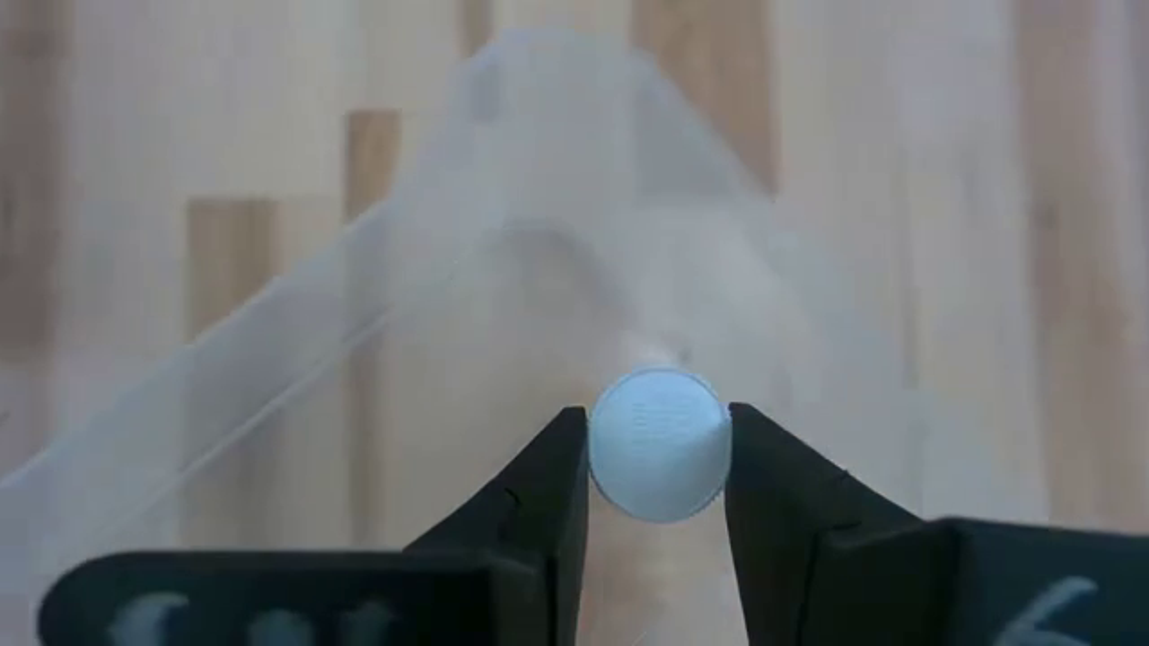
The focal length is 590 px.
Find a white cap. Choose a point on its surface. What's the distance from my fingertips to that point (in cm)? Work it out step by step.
Where the fingertips would meet: at (641, 425), depth ≈ 10.9 cm
White cap: at (659, 419), depth ≈ 10.4 cm
Ahead = object depth − fingertip depth = 10.4 − 10.9 = -0.5 cm
Right of the fingertips ≈ 0.3 cm
Down from the fingertips ≈ -0.2 cm
Total distance = √(ahead² + right² + down²) = √((-0.5)² + 0.3² + (-0.2)²) = 0.6 cm
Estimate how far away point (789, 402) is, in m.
0.181
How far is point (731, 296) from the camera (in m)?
0.182
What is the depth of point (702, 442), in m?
0.096
